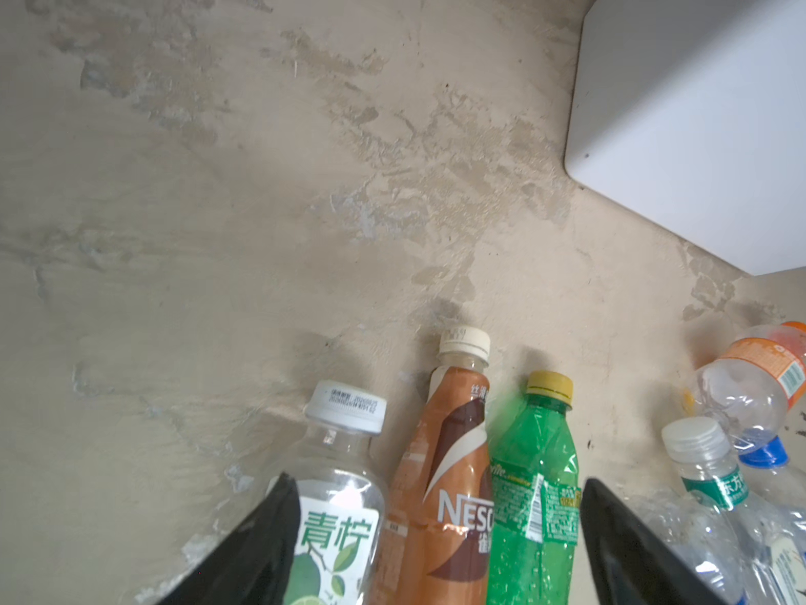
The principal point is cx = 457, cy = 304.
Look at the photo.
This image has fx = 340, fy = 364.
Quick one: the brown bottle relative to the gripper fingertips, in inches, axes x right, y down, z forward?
-0.1, 2.3, 2.5
